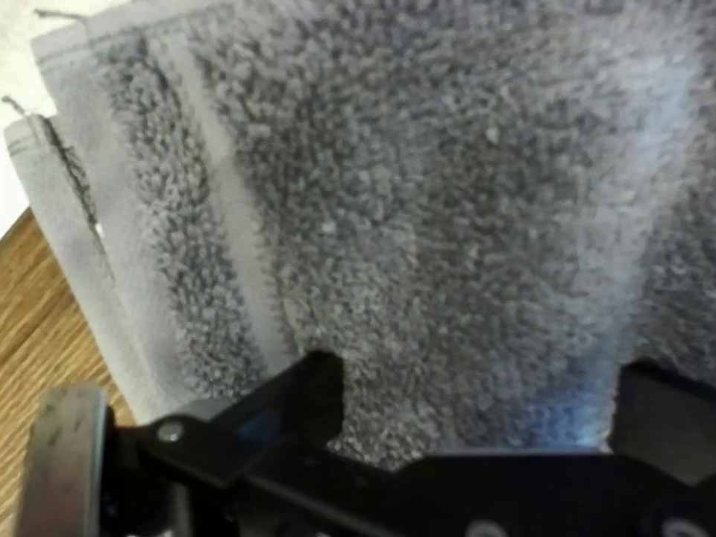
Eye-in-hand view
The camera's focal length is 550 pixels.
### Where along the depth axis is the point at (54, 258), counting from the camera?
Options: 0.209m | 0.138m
0.138m

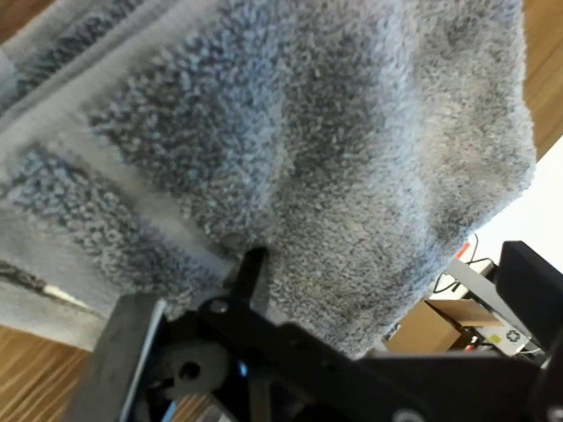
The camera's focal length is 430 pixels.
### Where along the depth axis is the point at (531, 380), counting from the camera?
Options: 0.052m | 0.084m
0.084m

